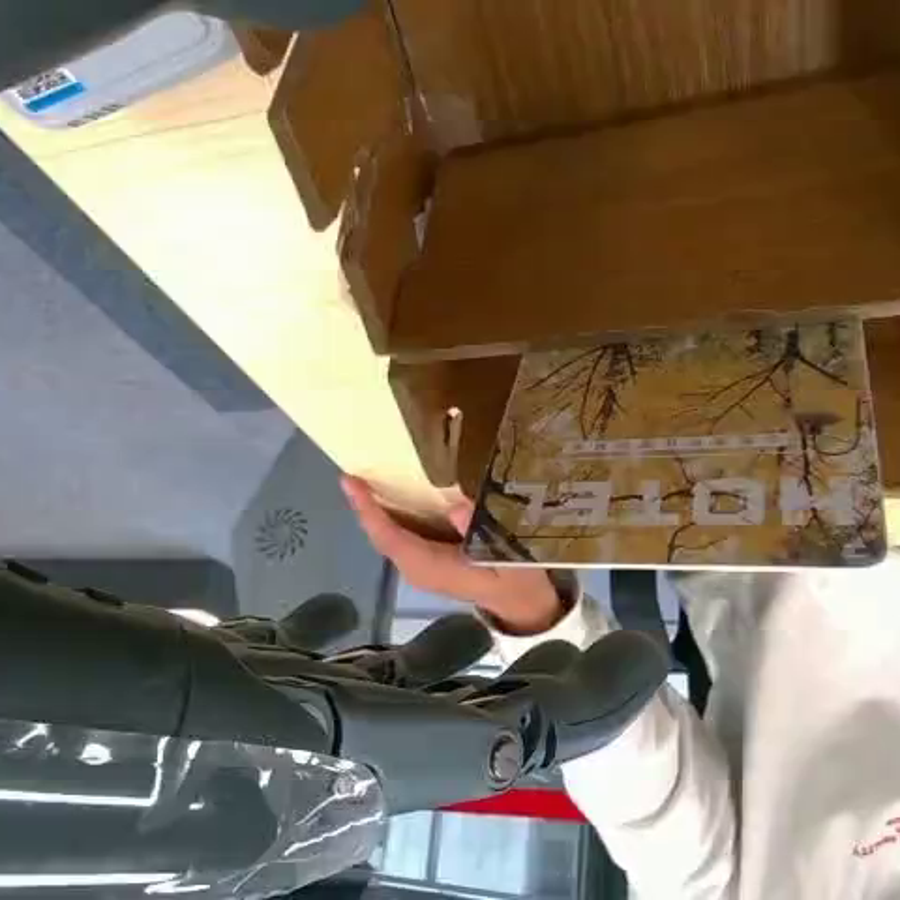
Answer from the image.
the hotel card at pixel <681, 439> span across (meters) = 0.054
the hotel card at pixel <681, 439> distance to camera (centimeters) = 11.7
